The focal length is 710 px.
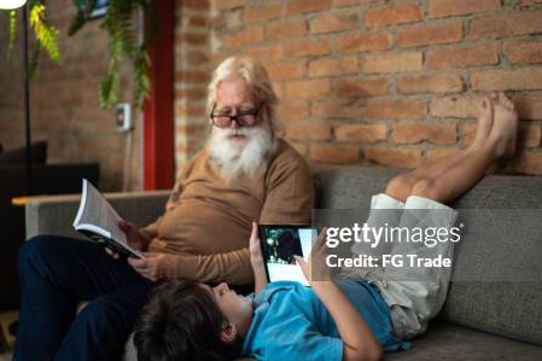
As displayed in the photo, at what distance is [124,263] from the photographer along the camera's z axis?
7.13 feet

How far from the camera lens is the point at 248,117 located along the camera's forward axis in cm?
227

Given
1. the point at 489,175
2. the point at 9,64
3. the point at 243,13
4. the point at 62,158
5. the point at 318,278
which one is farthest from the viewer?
the point at 9,64

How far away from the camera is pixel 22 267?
2096mm

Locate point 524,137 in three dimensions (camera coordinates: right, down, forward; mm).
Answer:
(736, -127, 2085)

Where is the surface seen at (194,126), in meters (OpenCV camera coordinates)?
(-0.35, -0.25, 3.25)

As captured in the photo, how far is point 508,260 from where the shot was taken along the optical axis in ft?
5.74

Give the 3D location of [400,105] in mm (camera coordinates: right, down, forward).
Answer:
(440, -256, 2428)

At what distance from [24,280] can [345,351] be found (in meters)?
1.06

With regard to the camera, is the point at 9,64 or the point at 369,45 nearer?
the point at 369,45

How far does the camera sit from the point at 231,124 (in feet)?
7.42

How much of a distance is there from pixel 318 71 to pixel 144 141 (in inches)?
38.8

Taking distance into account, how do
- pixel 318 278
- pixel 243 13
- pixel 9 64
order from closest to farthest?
pixel 318 278, pixel 243 13, pixel 9 64

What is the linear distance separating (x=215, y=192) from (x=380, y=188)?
1.76 ft

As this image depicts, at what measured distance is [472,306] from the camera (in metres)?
1.79

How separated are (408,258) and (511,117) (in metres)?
0.53

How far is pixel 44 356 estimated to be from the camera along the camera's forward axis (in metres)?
2.00

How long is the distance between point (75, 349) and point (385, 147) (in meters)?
1.29

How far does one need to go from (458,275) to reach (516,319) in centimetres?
19

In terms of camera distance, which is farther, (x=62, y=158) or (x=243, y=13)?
(x=62, y=158)

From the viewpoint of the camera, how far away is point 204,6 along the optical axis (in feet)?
10.7

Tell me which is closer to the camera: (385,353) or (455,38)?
(385,353)

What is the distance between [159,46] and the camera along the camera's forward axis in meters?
3.21
